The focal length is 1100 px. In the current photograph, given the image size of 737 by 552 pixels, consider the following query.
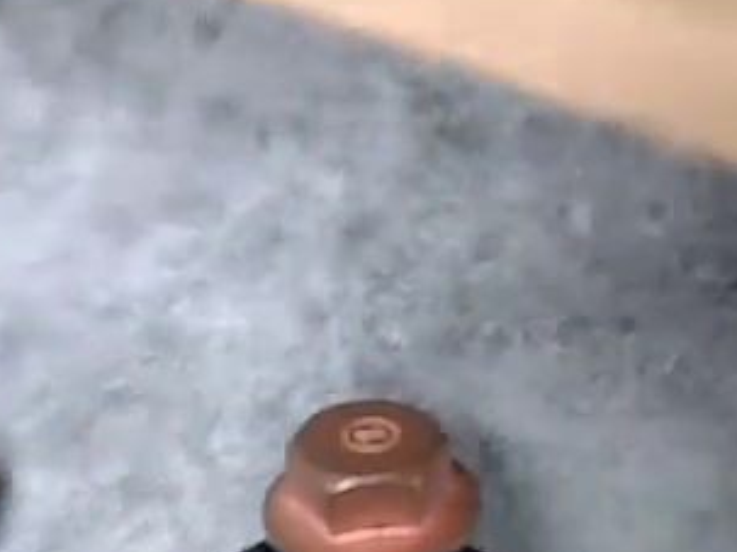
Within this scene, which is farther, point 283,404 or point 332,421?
point 283,404

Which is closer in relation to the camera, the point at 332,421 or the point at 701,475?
the point at 332,421

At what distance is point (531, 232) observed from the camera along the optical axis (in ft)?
0.422

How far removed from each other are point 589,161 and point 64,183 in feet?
0.193

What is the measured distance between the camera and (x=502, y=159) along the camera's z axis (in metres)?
0.126

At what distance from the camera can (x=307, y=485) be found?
10.8 cm

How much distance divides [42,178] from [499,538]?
71mm

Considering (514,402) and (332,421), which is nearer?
(332,421)

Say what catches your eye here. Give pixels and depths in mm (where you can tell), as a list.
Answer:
- cardboard box [684, 42]
- copper flange bolt [370, 499]: 105 mm

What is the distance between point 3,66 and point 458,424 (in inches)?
2.58

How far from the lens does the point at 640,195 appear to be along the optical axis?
0.420ft

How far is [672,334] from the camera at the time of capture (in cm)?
13.4

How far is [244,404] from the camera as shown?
0.442ft

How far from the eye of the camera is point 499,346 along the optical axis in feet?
0.437

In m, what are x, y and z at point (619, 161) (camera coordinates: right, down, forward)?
(0.029, -0.013, 0.127)

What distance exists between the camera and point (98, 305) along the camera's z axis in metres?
0.130

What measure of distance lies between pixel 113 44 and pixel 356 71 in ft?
0.084

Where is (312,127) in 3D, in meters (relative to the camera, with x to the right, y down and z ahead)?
(-0.006, -0.016, 0.124)
